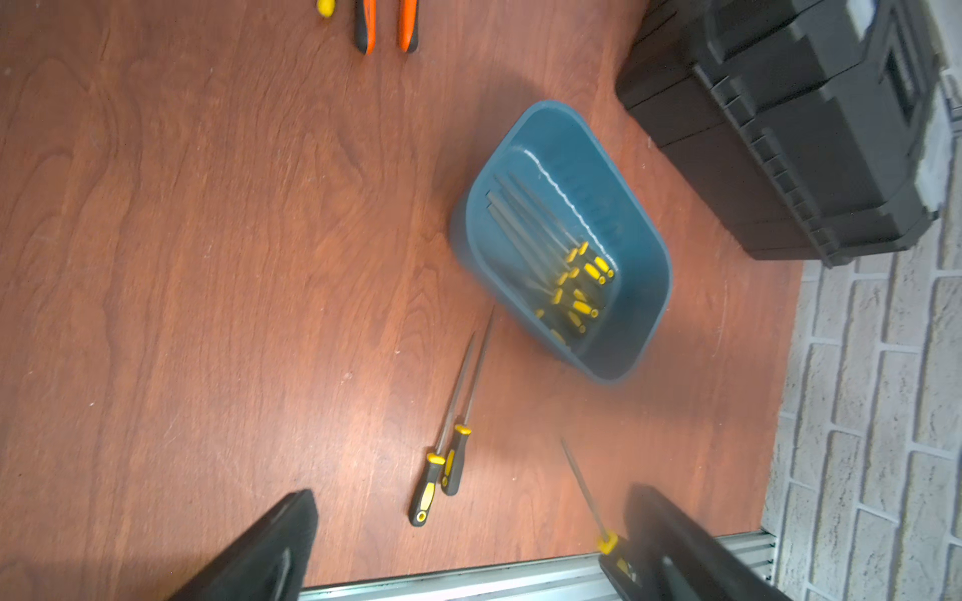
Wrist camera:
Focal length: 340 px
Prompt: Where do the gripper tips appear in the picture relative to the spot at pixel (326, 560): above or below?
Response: above

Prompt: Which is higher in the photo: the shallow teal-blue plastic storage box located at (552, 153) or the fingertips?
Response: the shallow teal-blue plastic storage box located at (552, 153)

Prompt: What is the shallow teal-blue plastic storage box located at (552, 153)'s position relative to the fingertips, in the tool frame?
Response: 8.0 cm to the right, 6.3 cm up, 30.9 cm forward

